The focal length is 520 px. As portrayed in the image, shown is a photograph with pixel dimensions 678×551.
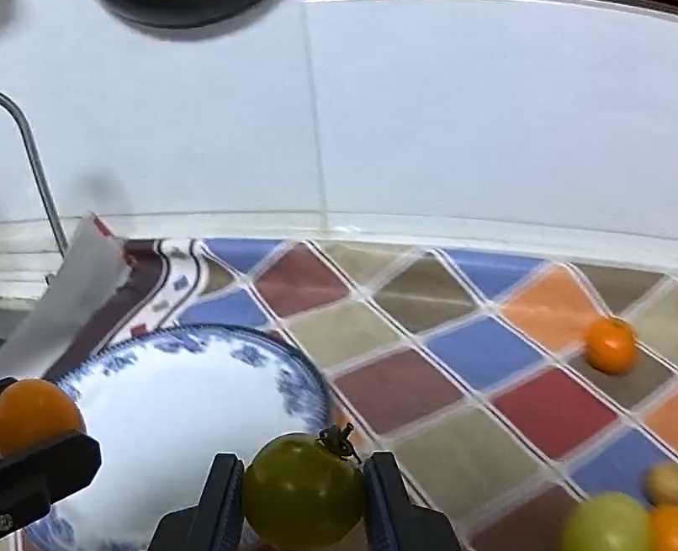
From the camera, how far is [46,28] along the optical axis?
411 mm

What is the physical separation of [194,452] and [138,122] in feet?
1.029

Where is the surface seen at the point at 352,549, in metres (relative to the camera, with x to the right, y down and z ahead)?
(0.008, 0.140, 0.240)

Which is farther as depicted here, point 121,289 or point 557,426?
point 121,289

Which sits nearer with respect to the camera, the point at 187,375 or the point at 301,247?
the point at 187,375

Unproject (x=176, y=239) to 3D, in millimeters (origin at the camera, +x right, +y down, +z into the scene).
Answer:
(-154, -36, 477)

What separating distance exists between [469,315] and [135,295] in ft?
1.018

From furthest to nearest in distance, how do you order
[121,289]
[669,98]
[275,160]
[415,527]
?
[121,289] → [275,160] → [669,98] → [415,527]

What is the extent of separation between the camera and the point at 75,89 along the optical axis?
17.42 inches

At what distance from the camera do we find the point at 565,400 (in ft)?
1.055

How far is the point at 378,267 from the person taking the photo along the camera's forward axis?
437 millimetres

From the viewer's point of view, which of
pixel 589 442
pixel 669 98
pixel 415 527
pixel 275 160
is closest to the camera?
pixel 415 527

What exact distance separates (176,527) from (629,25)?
41.8 cm

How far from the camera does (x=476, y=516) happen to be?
0.828ft

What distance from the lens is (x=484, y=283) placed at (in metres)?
0.415

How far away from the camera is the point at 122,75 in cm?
42.7

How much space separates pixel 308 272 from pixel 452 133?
0.171m

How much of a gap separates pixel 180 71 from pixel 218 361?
0.253 meters

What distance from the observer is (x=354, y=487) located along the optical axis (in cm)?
10.9

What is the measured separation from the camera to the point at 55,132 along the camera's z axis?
18.62 inches

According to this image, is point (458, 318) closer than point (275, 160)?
Yes

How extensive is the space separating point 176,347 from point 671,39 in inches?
18.08

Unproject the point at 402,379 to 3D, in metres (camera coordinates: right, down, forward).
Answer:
(0.045, 0.072, 0.353)
